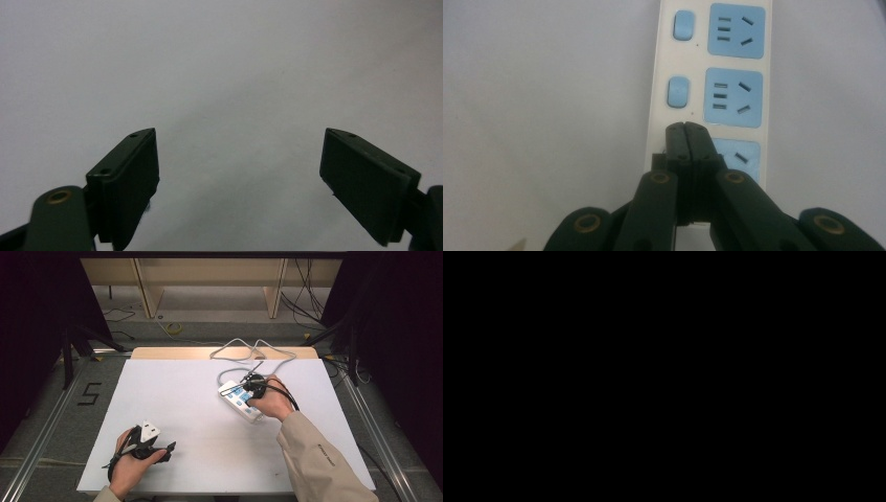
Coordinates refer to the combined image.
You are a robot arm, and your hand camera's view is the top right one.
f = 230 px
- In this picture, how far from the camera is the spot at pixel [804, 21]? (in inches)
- Roughly 6.8 in from the viewpoint.
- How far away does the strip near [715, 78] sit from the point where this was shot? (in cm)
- It's 13.7 cm away.
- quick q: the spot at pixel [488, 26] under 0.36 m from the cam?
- yes
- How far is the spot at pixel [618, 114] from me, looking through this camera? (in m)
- The spot at pixel [618, 114] sits about 0.163 m away.
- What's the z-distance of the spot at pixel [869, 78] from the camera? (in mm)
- Roughly 169 mm.
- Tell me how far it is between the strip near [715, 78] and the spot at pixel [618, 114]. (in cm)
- I get 7.1 cm.
